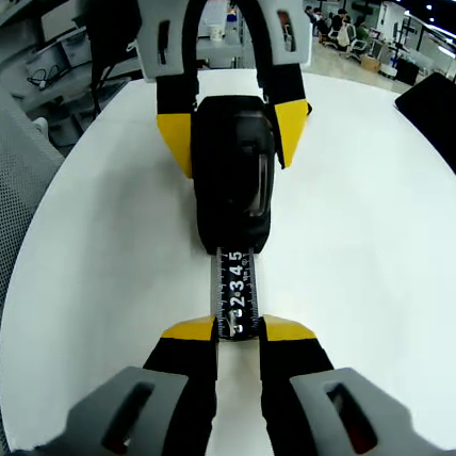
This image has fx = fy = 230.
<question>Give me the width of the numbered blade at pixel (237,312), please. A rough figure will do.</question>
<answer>around 21mm</answer>
